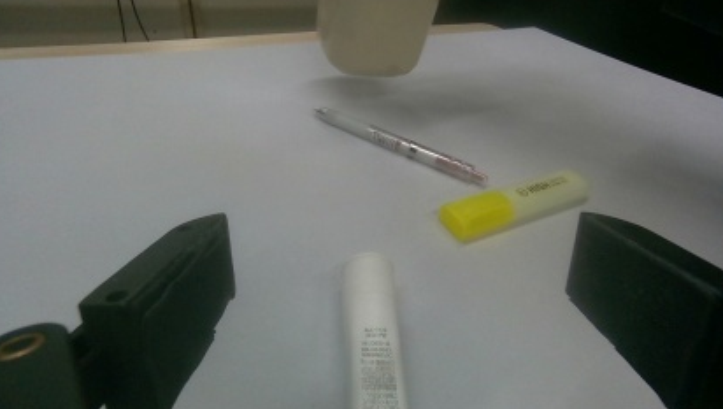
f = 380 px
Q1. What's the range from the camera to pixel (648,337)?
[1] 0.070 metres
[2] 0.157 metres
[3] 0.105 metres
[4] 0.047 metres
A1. 1

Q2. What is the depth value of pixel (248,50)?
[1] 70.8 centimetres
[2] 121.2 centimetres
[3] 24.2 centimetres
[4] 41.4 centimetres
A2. 4

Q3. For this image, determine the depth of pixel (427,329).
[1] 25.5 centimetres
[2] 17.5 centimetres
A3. 2

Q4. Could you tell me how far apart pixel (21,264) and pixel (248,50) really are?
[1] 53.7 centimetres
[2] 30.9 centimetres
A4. 2

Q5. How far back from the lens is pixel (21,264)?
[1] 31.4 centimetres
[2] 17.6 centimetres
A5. 2

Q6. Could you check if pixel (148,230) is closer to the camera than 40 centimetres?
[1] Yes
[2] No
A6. 1

